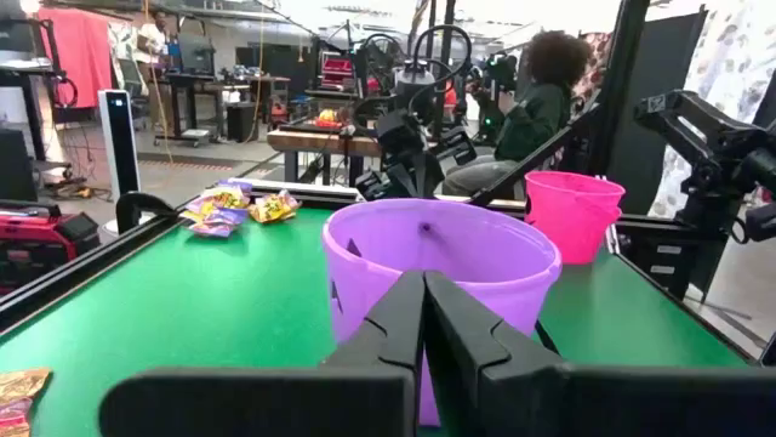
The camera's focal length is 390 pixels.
When the pink bucket at (575, 199) is moved to the purple bucket at (410, 234), does it go right or left in the photo?
A) right
B) left
B
Can you tell me if the pink bucket at (575, 199) is narrow enough for a gripper that opens to 20 cm?
A) No
B) Yes
B
